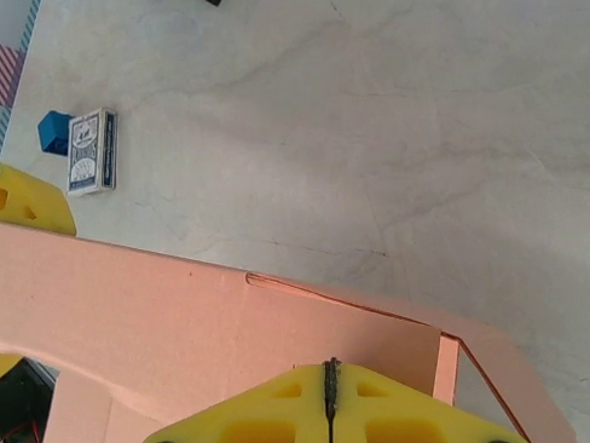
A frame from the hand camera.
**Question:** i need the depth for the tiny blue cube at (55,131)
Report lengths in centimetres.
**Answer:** ~55.6 centimetres.

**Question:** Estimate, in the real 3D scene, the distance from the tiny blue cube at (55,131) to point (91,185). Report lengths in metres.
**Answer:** ~0.095 metres.

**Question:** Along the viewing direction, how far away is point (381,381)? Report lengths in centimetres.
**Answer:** ~8.0 centimetres.

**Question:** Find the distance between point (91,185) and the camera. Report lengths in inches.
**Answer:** ~20.4 inches.

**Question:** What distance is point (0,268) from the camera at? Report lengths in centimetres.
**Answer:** ~15.2 centimetres.

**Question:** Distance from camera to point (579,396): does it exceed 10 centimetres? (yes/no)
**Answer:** Yes.

